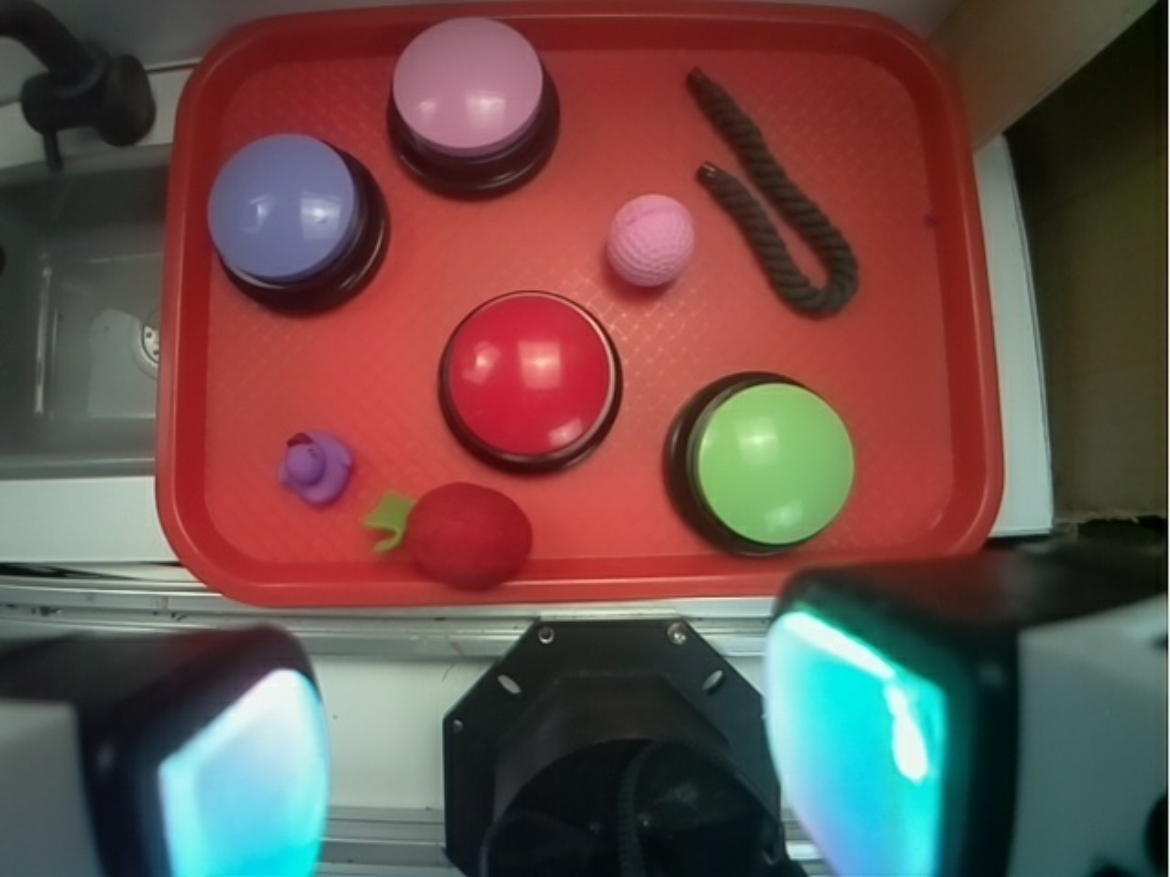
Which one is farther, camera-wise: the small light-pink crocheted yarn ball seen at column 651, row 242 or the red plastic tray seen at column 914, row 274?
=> The red plastic tray.
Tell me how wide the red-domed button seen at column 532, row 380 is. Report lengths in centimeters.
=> Around 8.0 centimeters.
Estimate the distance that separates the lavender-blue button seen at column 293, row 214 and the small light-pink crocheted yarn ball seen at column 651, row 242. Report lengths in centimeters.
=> Around 16.3 centimeters.
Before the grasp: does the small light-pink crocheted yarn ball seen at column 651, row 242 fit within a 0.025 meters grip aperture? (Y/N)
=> N.
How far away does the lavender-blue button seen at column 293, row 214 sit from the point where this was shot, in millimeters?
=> Around 269 millimeters.
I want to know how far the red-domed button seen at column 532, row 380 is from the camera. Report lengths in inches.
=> Around 10.3 inches.
